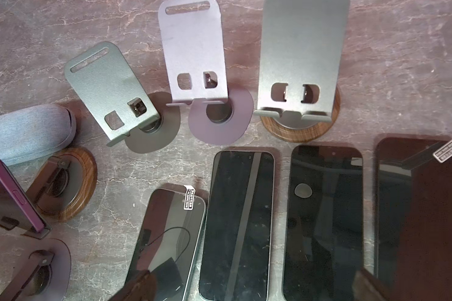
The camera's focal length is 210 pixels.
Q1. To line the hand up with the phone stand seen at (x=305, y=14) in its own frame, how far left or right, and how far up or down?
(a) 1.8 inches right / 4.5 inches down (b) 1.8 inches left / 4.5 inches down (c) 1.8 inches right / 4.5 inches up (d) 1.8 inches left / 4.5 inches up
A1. c

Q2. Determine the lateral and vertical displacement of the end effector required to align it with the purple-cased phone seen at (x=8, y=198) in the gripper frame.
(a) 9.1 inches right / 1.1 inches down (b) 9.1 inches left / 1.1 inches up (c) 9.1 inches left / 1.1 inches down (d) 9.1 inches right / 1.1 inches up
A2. c

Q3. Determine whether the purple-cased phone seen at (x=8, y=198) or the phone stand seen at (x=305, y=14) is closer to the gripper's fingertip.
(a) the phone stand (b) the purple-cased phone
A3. a

